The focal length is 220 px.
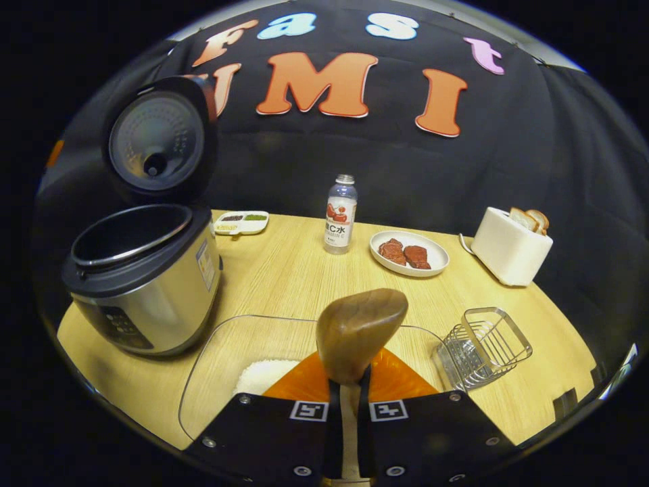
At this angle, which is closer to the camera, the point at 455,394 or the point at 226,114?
the point at 455,394

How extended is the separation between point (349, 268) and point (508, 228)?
413mm

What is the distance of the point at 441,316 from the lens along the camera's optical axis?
1.041 feet

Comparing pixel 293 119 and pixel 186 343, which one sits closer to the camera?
pixel 186 343

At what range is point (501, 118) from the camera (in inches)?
17.21

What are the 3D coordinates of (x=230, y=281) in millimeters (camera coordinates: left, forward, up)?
(183, 384, -81)

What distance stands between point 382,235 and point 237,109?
0.664 m

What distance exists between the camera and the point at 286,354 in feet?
0.775

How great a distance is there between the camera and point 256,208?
2.454 ft

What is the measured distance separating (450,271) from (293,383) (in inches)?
19.09

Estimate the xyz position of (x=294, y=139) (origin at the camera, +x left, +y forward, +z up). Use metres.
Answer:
(0.103, 0.608, 0.369)

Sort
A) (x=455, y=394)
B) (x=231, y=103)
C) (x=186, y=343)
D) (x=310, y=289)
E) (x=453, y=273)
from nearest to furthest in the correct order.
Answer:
1. (x=455, y=394)
2. (x=186, y=343)
3. (x=310, y=289)
4. (x=453, y=273)
5. (x=231, y=103)

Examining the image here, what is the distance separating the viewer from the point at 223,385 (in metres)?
0.178

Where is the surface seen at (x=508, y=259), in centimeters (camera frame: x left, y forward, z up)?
(-43.1, 37.4, -4.1)

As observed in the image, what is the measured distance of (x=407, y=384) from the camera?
79 mm

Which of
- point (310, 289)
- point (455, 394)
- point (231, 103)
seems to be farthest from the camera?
point (231, 103)

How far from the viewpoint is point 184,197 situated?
291 mm

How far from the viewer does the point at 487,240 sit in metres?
0.473

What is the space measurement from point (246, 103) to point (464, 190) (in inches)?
32.07

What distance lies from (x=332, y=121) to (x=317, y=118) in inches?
1.90

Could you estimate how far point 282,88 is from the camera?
0.512 meters

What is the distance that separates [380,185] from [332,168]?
0.163 metres

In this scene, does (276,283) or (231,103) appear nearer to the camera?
(276,283)
